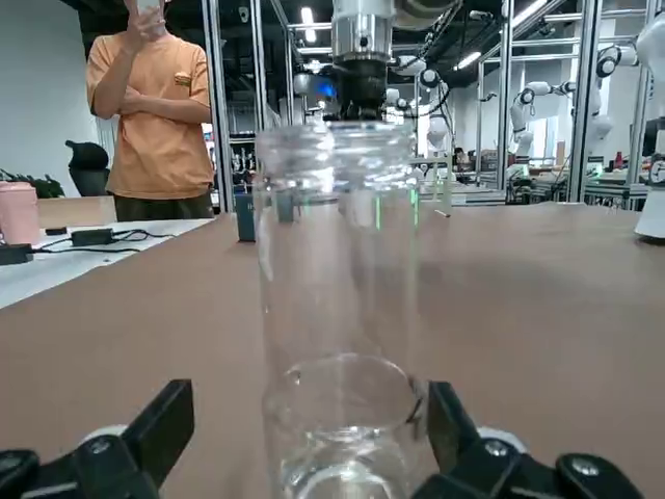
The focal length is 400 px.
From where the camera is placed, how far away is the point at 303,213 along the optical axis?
132mm

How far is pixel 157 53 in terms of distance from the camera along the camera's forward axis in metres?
1.513

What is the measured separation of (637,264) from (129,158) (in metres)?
1.581

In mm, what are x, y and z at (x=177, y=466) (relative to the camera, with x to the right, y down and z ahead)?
(-82, 110, 209)

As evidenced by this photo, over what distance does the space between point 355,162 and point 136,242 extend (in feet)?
3.020

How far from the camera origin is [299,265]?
13.7 centimetres

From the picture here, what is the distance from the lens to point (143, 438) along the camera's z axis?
0.349 ft

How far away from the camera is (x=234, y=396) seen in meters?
0.272

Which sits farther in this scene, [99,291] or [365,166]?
[99,291]

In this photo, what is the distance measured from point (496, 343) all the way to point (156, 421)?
0.293m

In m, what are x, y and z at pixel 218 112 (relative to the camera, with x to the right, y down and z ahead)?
(-0.372, -0.459, 1.294)

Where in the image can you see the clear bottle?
(338, 303)

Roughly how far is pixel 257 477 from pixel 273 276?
0.118 metres

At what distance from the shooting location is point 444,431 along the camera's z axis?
0.117 metres

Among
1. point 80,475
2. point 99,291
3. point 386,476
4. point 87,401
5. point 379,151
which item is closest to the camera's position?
point 80,475

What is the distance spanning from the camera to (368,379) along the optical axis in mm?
145

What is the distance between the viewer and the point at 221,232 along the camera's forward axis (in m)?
1.012
